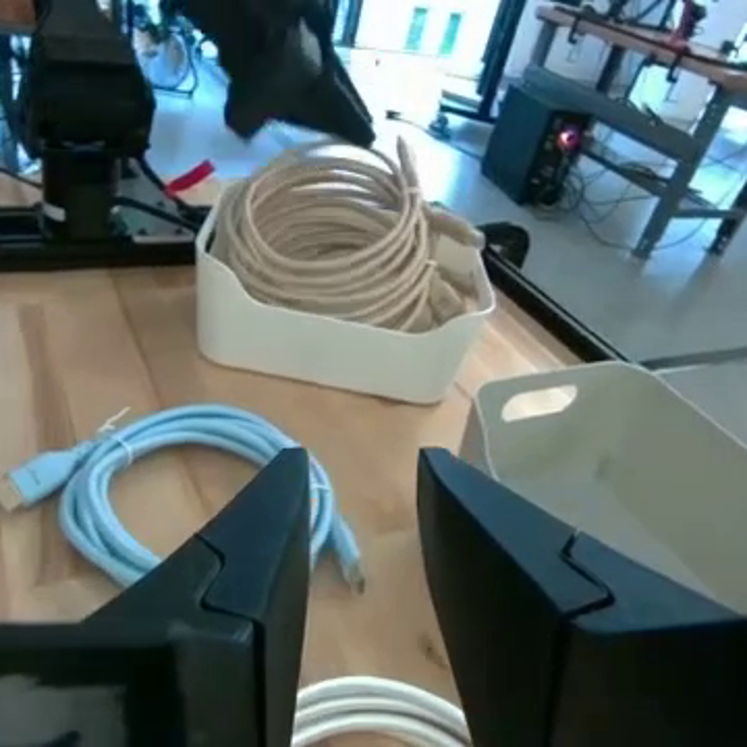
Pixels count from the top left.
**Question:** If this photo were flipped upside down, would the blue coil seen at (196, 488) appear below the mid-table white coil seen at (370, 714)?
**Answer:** yes

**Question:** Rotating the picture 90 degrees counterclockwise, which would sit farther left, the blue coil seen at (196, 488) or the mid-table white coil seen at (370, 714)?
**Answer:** the blue coil

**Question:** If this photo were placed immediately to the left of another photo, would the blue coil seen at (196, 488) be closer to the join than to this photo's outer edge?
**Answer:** no

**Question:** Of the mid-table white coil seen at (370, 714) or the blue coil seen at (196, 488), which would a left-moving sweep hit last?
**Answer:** the blue coil

